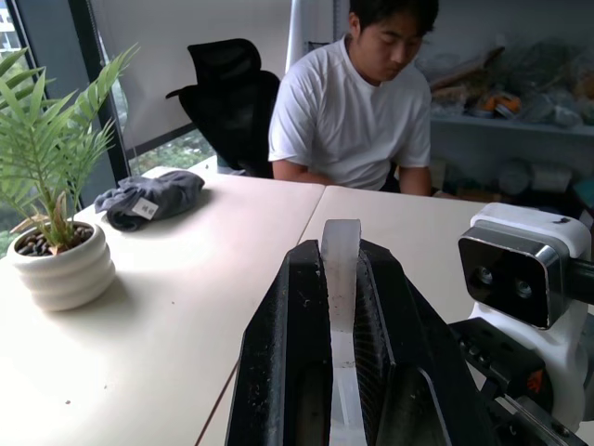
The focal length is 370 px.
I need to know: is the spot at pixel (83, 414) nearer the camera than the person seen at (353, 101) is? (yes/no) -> yes
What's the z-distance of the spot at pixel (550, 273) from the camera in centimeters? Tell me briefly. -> Approximately 14.4cm.
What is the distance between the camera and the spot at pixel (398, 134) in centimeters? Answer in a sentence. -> I'd estimate 102.1cm.
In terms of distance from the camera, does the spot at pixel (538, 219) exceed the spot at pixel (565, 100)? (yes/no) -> no
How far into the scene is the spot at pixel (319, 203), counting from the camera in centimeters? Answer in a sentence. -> The depth is 66.1cm.
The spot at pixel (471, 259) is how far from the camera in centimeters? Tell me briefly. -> 17.4cm.
